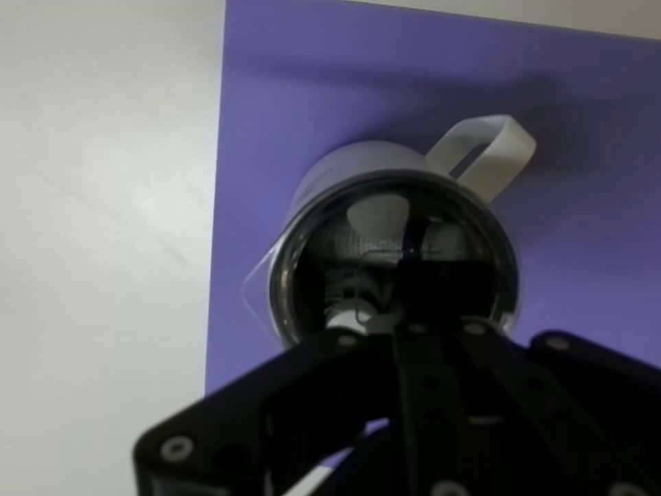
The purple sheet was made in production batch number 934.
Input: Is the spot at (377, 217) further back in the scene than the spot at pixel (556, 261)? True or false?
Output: False
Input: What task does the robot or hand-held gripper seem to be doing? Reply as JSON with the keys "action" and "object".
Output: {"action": "reaching for or grasping", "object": "mug-like container"}
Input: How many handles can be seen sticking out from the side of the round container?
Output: One handle
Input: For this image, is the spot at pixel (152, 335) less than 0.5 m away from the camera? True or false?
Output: True
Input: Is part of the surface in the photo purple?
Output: Yes, it is.
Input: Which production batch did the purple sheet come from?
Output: Batch 934
